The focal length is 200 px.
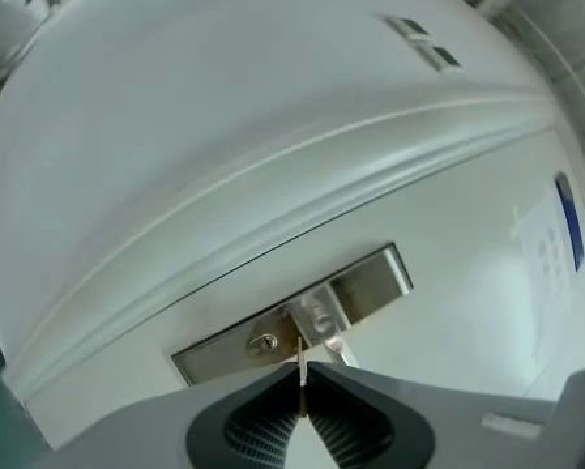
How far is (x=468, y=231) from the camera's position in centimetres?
24.3

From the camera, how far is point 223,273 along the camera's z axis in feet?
0.74

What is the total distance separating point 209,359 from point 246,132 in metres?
0.29

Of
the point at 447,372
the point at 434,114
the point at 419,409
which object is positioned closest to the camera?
the point at 419,409

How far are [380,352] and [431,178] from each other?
0.25m

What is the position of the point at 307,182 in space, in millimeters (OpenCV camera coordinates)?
(17, -61, 231)

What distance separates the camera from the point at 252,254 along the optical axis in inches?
8.97

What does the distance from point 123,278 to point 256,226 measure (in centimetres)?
18.8

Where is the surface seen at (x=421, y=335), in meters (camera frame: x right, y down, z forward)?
(0.179, 0.132, 0.218)

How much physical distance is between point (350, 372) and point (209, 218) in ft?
0.67

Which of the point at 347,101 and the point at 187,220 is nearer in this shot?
the point at 187,220

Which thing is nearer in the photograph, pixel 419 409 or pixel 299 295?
pixel 419 409

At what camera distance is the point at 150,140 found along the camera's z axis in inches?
9.59

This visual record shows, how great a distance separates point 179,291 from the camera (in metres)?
0.22

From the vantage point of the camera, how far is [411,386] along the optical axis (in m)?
0.06

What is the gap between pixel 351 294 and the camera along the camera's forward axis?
0.22 m

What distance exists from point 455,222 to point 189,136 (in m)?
0.39

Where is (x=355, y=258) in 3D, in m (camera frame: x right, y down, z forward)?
(0.077, 0.027, 0.231)

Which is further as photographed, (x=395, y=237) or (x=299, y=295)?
(x=395, y=237)

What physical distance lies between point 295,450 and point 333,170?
0.40m

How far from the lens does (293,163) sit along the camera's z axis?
22.7 centimetres

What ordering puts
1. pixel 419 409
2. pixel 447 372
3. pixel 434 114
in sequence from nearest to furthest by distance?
pixel 419 409, pixel 447 372, pixel 434 114

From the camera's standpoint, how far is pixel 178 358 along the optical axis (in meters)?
0.20
